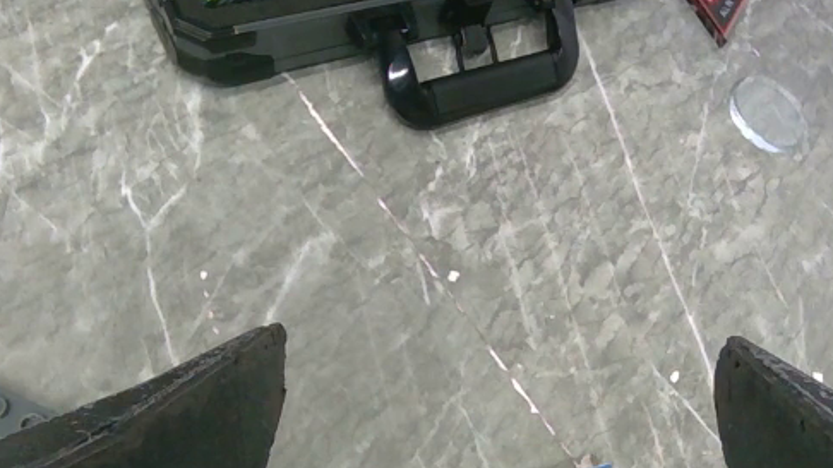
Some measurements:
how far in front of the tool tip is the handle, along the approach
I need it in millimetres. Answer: 260
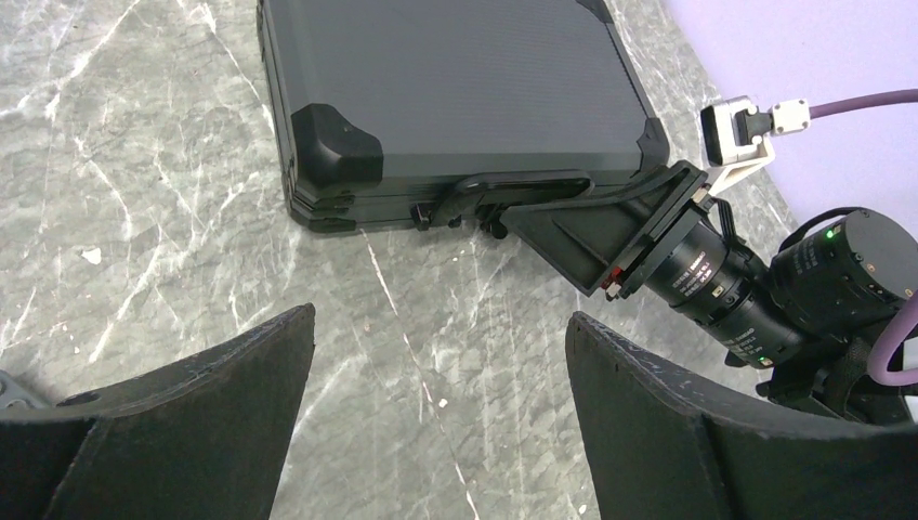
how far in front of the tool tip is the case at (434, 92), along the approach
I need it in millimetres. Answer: 226
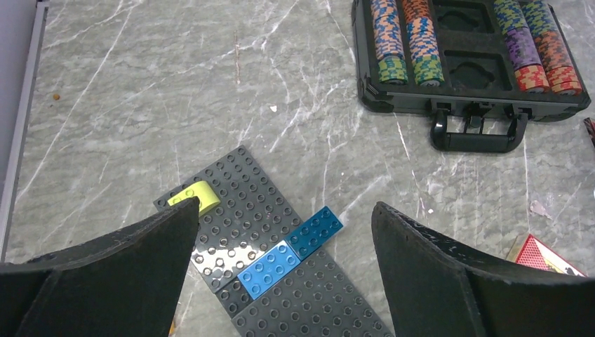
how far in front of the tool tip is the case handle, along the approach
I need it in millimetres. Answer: 219
